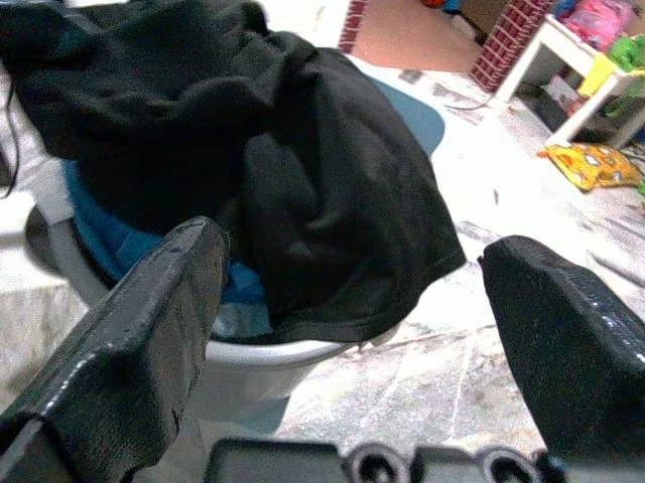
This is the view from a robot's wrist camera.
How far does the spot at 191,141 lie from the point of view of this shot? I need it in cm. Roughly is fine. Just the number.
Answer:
27
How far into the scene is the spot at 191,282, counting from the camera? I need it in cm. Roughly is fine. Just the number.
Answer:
8
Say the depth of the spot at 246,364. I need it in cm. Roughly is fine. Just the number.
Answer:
28
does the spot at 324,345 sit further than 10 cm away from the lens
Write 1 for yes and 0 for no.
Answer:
1
